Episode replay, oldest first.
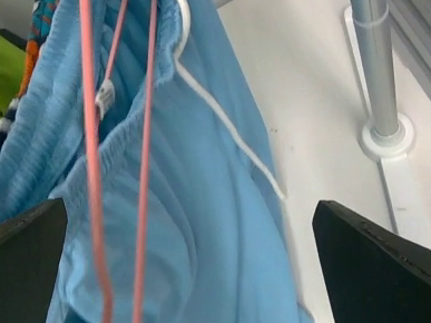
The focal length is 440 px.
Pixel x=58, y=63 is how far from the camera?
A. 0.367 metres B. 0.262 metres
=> B
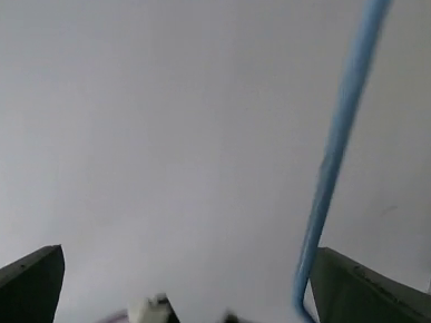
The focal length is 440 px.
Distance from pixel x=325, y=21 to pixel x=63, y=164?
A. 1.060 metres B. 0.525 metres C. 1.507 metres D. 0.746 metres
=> B
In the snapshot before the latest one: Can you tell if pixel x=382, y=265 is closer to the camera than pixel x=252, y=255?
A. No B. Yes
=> B
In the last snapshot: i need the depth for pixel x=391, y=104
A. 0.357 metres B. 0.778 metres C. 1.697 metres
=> B
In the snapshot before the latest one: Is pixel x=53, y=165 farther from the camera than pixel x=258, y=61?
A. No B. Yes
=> A
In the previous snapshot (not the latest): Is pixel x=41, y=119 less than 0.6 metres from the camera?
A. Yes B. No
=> A
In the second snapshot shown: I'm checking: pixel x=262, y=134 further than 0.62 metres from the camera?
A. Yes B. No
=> A
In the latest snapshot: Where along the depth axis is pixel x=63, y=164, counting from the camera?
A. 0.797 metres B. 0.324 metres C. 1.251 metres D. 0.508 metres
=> A
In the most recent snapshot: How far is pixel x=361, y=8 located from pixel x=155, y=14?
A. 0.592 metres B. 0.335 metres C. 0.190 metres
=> B
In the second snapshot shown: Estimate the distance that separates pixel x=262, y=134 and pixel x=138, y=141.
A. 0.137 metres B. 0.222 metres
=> B
